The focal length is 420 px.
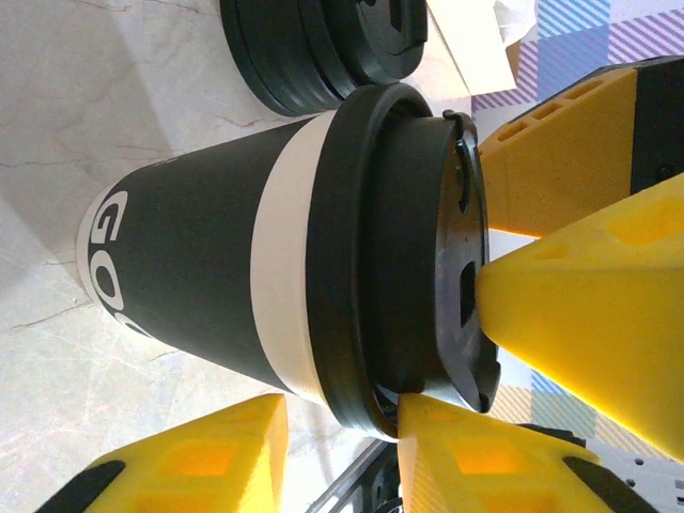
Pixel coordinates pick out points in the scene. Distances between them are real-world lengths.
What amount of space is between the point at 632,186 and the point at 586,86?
0.04 metres

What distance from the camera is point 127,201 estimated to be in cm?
12.3

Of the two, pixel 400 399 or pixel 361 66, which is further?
pixel 361 66

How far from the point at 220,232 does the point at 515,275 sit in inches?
2.33

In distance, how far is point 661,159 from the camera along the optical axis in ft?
0.41

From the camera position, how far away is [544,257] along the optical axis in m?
0.07

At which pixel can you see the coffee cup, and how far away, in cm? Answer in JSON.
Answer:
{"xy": [202, 267], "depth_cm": 9.4}

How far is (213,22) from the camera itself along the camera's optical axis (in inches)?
7.51

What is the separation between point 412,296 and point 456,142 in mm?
39

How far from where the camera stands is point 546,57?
1.971 feet

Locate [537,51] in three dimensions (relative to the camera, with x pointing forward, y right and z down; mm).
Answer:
(607, 294, -301)

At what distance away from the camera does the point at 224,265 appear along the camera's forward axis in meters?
0.09

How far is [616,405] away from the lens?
0.06 metres

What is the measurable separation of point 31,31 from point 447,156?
0.448ft

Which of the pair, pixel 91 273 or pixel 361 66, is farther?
pixel 361 66

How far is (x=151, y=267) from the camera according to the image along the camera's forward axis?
108 mm

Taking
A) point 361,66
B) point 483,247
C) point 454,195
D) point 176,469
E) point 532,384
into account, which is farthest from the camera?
point 532,384

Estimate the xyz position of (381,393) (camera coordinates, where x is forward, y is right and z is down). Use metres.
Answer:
(0.085, 0.009, 0.027)
